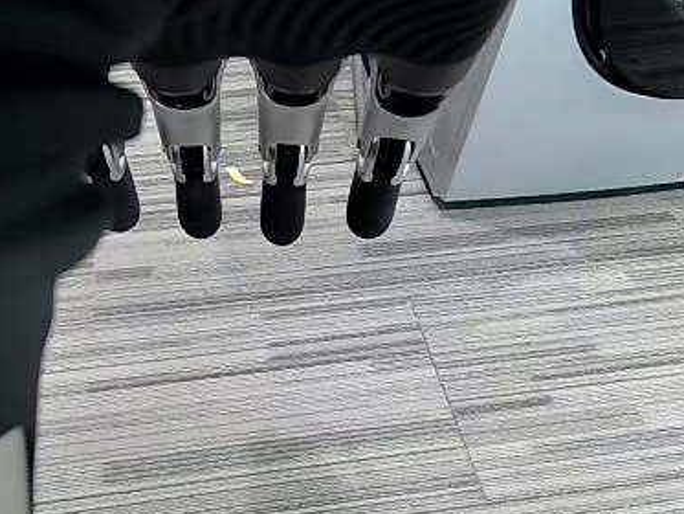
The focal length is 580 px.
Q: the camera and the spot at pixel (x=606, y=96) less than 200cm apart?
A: yes
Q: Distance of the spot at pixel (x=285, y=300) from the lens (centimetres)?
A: 81.6
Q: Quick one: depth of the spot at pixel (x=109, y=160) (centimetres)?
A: 12.9
